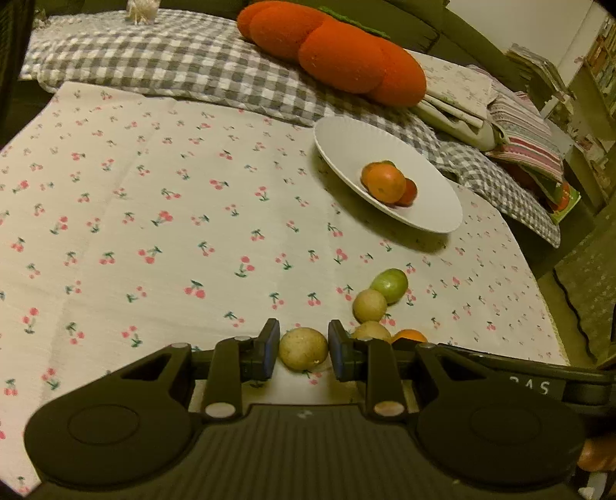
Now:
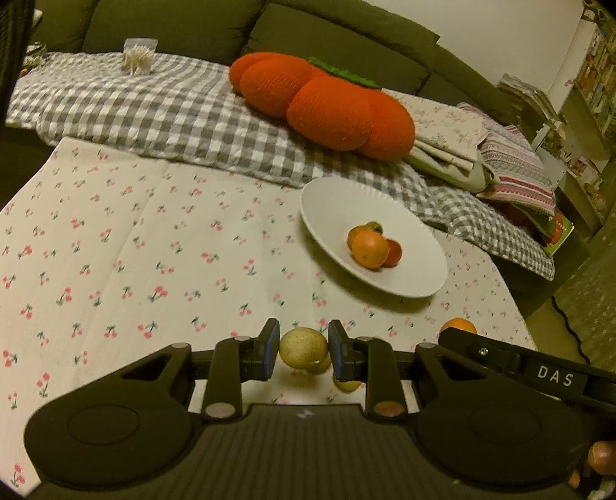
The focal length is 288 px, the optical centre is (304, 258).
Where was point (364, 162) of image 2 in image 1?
[375, 108]
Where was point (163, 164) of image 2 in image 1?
[169, 101]
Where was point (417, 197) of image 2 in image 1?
[428, 145]
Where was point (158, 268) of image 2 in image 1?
[163, 193]
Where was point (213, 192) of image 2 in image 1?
[222, 126]
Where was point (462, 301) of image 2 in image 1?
[475, 250]
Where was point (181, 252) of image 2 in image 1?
[188, 179]
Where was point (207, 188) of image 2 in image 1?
[215, 123]
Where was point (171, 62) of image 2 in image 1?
[175, 15]
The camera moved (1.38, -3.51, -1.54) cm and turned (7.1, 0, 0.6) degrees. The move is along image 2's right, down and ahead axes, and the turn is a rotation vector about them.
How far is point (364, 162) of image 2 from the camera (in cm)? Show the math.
In image 1: (375, 108)
Lens distortion: too large to triangulate
Depth by eye ≈ 46.7 cm
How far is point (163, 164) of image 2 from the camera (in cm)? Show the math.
In image 1: (169, 101)
Lens distortion: too large to triangulate
Depth by eye ≈ 34.1 cm
